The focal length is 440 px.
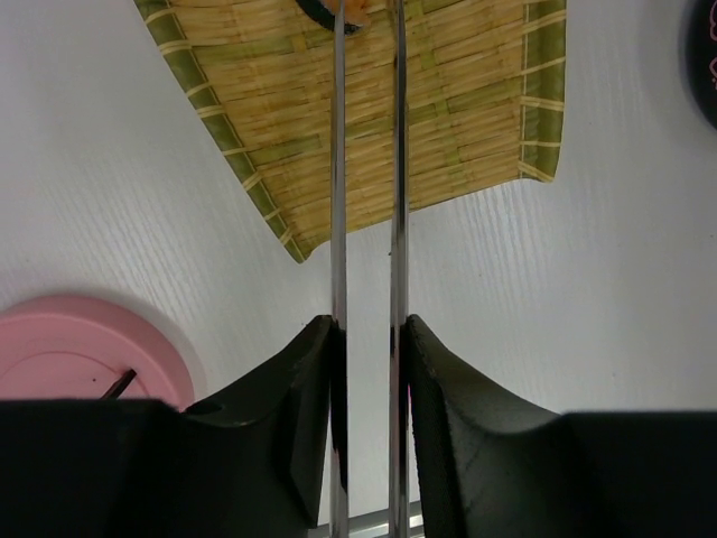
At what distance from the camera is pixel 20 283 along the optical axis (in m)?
0.224

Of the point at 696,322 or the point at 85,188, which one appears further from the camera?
the point at 696,322

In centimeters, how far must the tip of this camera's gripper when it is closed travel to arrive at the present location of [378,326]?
10.0

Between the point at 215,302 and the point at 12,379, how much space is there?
108mm

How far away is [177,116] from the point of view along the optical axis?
8.10 inches

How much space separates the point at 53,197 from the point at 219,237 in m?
0.081

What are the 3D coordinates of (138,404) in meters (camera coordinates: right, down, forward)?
(-0.018, 0.011, 0.035)

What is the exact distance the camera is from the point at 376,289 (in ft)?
0.791

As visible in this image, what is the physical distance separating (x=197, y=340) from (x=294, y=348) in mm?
150

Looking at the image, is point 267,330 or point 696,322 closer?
point 267,330

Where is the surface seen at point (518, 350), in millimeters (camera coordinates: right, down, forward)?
(92, 48, 260)

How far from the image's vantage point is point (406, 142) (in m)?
0.195

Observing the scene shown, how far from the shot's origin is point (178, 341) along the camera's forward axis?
0.241m

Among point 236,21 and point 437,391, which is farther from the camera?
point 236,21

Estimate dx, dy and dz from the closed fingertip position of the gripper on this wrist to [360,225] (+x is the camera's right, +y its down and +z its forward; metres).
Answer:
(-0.003, -0.039, 0.053)

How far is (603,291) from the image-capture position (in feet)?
0.828

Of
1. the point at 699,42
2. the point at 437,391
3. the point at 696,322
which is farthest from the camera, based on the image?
the point at 696,322

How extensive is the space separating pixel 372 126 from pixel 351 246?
2.52 inches

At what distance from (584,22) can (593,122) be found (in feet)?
0.154

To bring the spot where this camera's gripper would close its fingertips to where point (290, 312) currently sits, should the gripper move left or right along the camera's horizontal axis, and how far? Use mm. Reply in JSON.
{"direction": "left", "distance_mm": 41}

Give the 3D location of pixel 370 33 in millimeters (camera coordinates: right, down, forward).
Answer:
(3, -105, 192)

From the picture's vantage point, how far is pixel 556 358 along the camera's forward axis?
0.263 m

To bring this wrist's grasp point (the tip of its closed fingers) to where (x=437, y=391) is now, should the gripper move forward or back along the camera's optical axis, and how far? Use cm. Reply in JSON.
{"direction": "back", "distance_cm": 6.5}

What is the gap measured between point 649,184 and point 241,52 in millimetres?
217

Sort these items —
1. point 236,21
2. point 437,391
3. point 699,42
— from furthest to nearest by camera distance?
point 699,42, point 236,21, point 437,391

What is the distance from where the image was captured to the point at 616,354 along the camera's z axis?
10.48 inches

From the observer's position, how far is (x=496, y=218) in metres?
0.234
